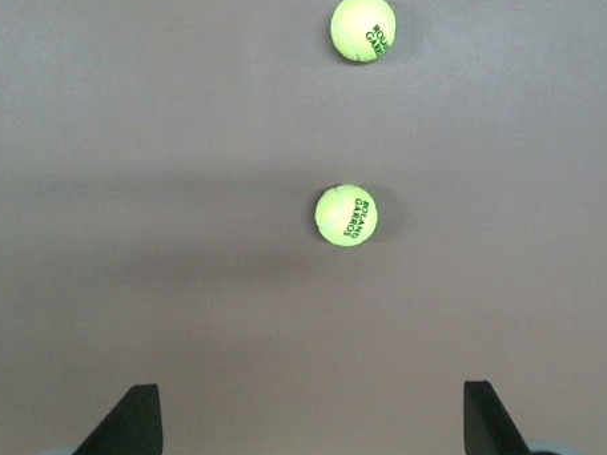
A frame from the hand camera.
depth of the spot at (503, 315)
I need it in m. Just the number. 0.619
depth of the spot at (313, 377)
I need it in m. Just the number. 0.666
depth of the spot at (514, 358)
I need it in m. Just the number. 0.631
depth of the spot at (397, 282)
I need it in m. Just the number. 0.624
